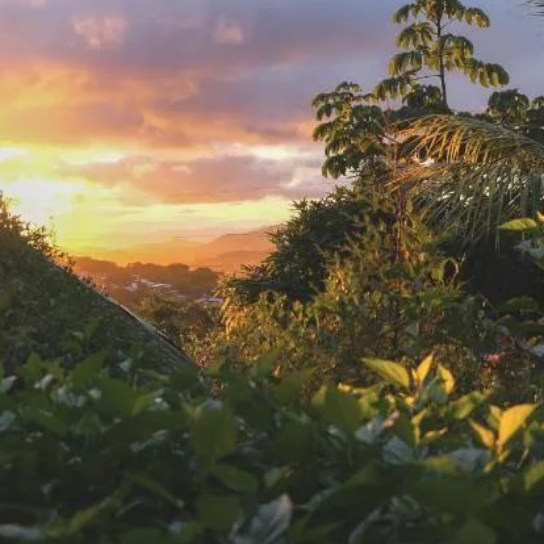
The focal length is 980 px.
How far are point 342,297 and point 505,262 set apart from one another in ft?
39.1

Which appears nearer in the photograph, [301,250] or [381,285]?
[381,285]

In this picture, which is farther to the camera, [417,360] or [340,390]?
[417,360]

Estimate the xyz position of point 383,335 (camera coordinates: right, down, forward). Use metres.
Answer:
(0.66, 0.38, 5.85)

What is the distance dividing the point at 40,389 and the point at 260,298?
18.0 ft

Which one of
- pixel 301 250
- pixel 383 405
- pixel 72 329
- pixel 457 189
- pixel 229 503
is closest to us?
pixel 229 503

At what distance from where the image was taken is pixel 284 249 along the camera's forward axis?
18.4m

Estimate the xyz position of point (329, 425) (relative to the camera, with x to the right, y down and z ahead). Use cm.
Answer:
(13, 34, 223)

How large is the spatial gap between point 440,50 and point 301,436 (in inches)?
1018

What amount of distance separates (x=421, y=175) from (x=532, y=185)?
155cm

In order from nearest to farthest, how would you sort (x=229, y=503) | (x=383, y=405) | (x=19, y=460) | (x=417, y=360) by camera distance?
(x=229, y=503) → (x=19, y=460) → (x=383, y=405) → (x=417, y=360)

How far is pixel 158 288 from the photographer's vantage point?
38486 millimetres

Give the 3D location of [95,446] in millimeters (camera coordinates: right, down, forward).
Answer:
(-364, 359, 2051)

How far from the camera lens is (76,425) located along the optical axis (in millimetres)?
2091

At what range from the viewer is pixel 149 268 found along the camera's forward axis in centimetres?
5037

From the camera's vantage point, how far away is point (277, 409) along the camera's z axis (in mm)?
2334

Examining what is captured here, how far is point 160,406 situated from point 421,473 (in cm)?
74

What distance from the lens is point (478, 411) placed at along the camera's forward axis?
12.6 feet

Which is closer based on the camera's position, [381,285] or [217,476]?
[217,476]

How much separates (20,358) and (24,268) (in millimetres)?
1347

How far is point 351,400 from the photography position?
1996 mm

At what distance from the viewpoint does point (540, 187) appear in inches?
494

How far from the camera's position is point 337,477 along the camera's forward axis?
2.02m
